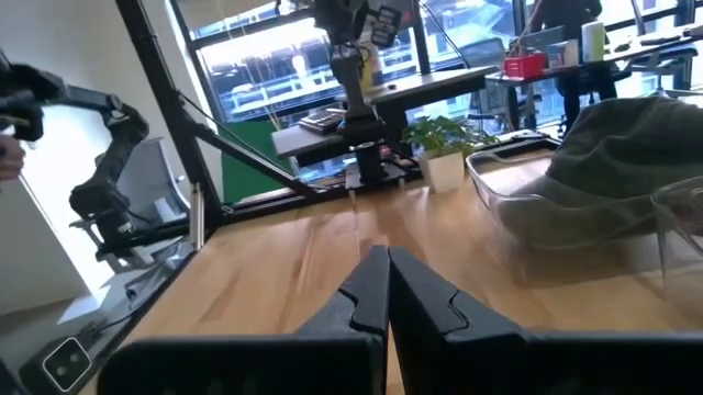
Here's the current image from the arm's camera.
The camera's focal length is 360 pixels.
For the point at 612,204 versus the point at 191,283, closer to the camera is the point at 612,204.
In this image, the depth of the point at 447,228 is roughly 0.531 meters.
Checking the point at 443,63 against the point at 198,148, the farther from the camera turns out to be the point at 443,63.
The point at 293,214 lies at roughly 0.753 meters from the camera.
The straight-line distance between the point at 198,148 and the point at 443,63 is 3.006 meters.
